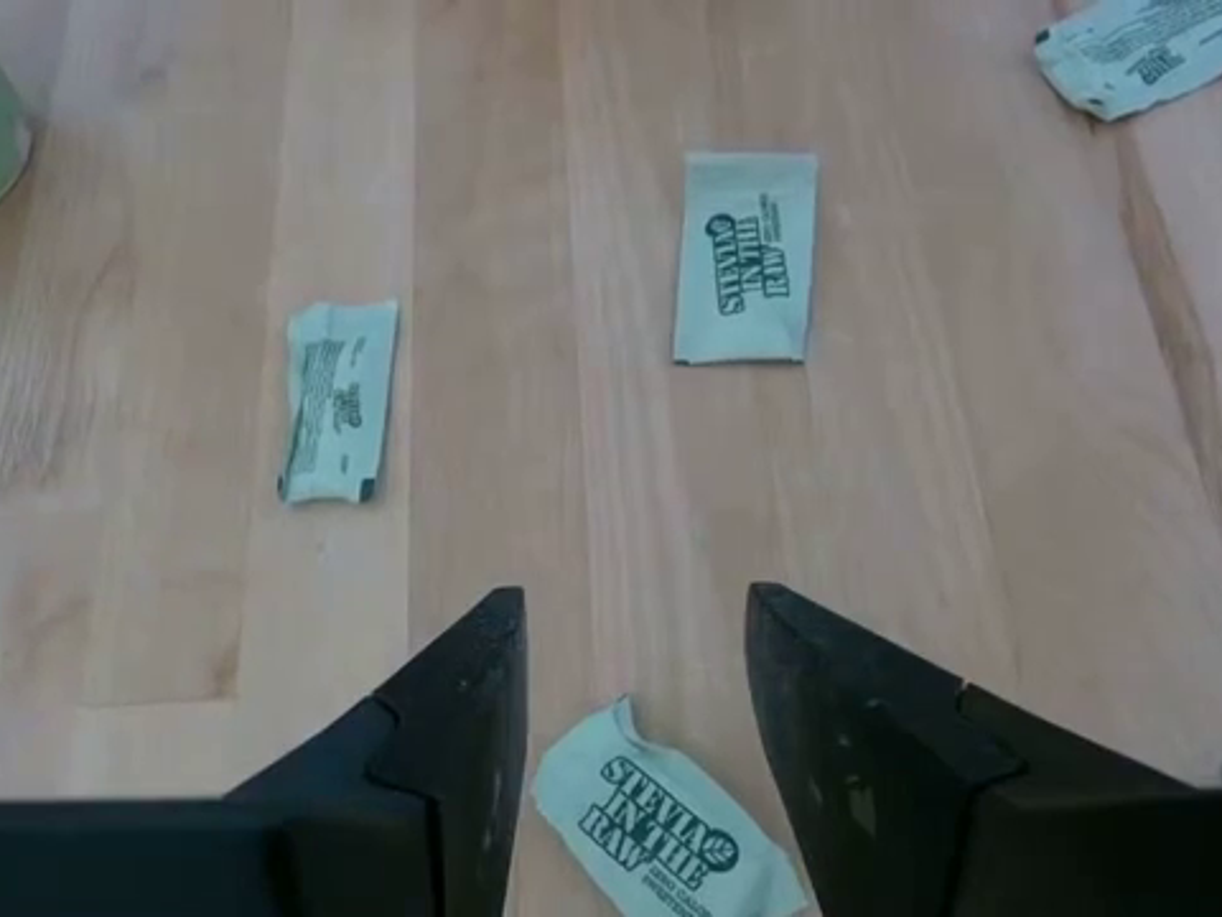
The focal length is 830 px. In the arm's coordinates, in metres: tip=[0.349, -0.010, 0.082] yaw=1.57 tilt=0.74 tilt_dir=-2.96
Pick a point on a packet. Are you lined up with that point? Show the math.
Packet: at (339, 334)
Spot straight below the gripper: (663, 686)
Offset right in the image ≈ -0.086 m
Offset up in the image ≈ 0.100 m
Image right, in the arm's axes = (cos(yaw), sin(yaw)) = (cos(1.57), sin(1.57)) = (0.001, 1.000)
Image up, in the arm's axes = (-sin(yaw), cos(yaw)) = (-1.000, 0.001)
Move = offset right * image right + offset up * image up = -0.086 * (0.001, 1.000) + 0.100 * (-1.000, 0.001) = (-0.100, -0.086) m
Goal = tip + move = (0.349, -0.010) + (-0.100, -0.086) = (0.249, -0.096) m
Length of the move = sqrt((-0.100)^2 + (-0.086)^2) = 0.132 m
Lined up (within 0.02 m)? 0.132 >= 0.02, so no
